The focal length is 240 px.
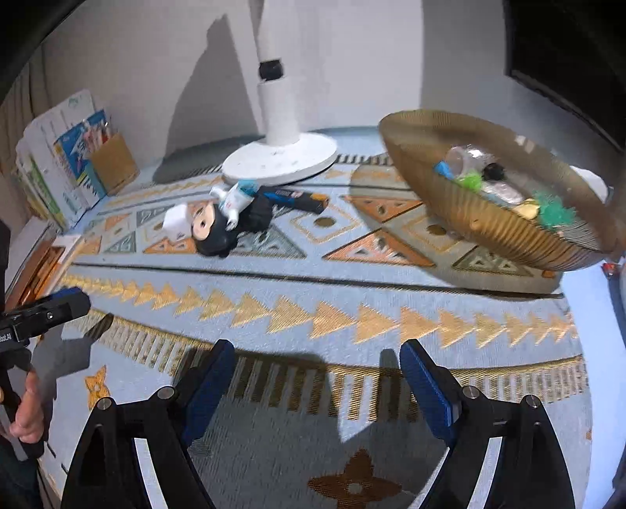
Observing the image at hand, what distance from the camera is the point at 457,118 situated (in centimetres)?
22.8

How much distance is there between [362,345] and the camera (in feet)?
0.44

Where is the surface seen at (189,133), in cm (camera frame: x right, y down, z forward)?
(-24.9, -28.6, 37.0)

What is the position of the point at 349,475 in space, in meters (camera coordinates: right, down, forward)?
(0.017, 0.097, 0.088)

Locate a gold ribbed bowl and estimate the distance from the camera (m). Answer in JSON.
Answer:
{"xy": [497, 231], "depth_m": 0.111}

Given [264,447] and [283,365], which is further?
[283,365]

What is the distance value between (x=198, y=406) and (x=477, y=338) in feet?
0.51

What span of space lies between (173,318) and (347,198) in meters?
0.19

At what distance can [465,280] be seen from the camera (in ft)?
0.51

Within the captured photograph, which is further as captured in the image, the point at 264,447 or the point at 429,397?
the point at 264,447

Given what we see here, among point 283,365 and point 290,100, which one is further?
point 290,100

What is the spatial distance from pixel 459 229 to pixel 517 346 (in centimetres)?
9.3

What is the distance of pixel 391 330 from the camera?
0.451 ft

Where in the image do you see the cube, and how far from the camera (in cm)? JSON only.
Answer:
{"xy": [178, 221], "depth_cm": 19.8}

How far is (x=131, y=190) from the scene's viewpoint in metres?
0.35

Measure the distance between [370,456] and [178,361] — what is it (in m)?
0.13

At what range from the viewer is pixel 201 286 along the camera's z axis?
17.5 cm

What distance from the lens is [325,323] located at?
0.478 ft

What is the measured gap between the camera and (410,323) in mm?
139
